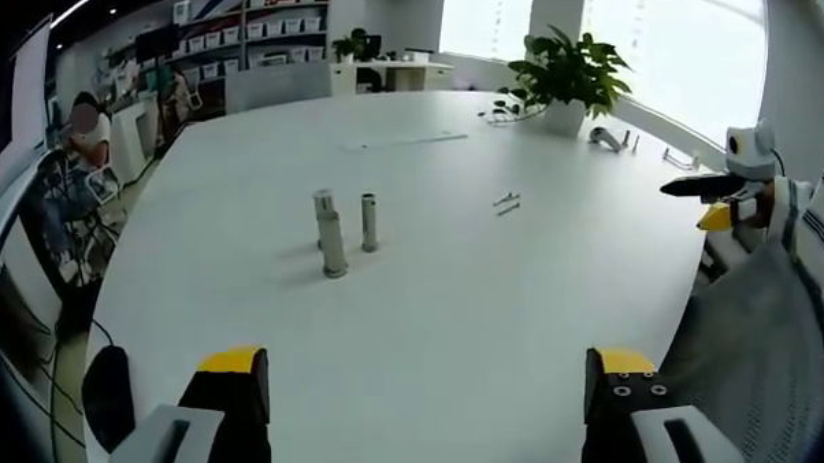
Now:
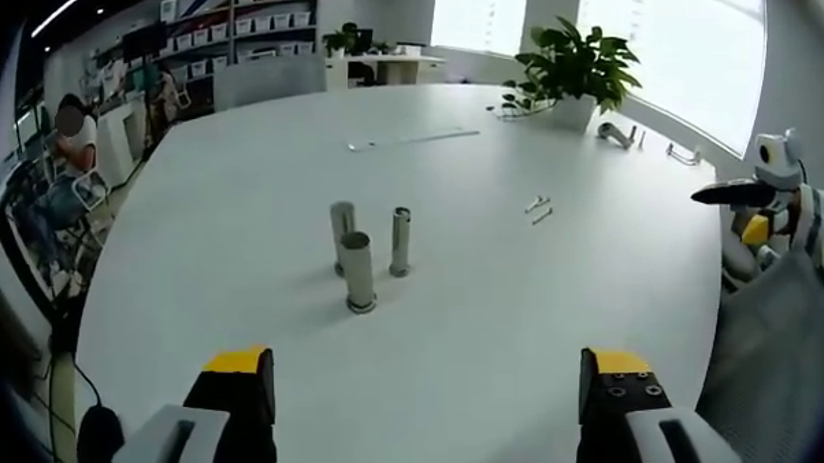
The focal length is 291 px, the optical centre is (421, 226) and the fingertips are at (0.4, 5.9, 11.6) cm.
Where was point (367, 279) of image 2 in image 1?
[338, 249]
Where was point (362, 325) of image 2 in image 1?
[333, 288]
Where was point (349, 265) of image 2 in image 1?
[322, 235]
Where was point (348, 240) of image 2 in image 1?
[322, 216]
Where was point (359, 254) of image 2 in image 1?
[330, 227]
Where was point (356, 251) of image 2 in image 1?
[327, 224]
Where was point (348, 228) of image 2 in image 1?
[327, 210]
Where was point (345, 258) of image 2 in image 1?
[319, 229]
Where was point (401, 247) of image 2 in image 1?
[370, 226]
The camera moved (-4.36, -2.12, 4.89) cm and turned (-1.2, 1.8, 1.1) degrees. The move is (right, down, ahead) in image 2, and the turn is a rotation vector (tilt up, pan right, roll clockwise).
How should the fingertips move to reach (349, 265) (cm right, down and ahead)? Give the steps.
Match in image 1: (322, 235)
Lens distortion: too large to triangulate
Estimated depth ≈ 19.0 cm
Right of the camera = (x - centre x) * depth / focal length = (349 - 421) * 19.0 / 291 = -4.7 cm
Down from the camera = (y - centre y) * depth / focal length = (265 - 226) * 19.0 / 291 = 2.5 cm
From the fingertips = (right, down, depth) - fingertips = (-4.7, 2.5, 19.0) - (0.4, 5.9, 11.6) = (-5.1, -3.4, 7.4) cm
Between the fingers? no
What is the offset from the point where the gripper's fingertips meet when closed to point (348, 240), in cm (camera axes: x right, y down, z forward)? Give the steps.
Match in image 1: (322, 216)
Lens distortion: too large to triangulate
Estimated depth ≈ 18.7 cm
Right of the camera = (x - centre x) * depth / focal length = (348 - 421) * 18.7 / 291 = -4.7 cm
Down from the camera = (y - centre y) * depth / focal length = (240 - 226) * 18.7 / 291 = 0.9 cm
From the fingertips = (right, down, depth) - fingertips = (-4.7, 0.9, 18.7) - (0.4, 5.9, 11.6) = (-5.1, -5.0, 7.1) cm
Between the fingers? no
